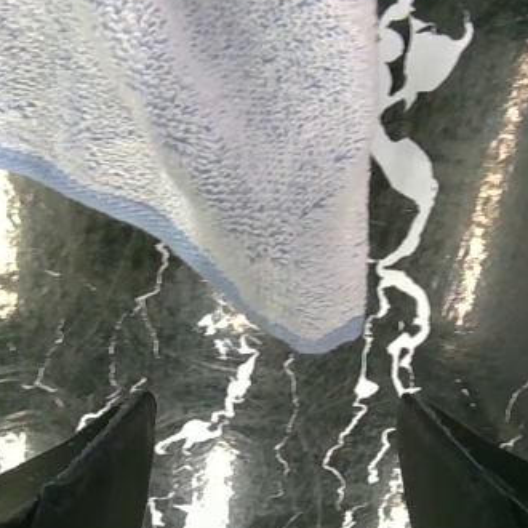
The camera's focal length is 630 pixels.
What distance is the towel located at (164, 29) from the robot's fingertips, in inches? Answer in JSON.

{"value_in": 3.3}

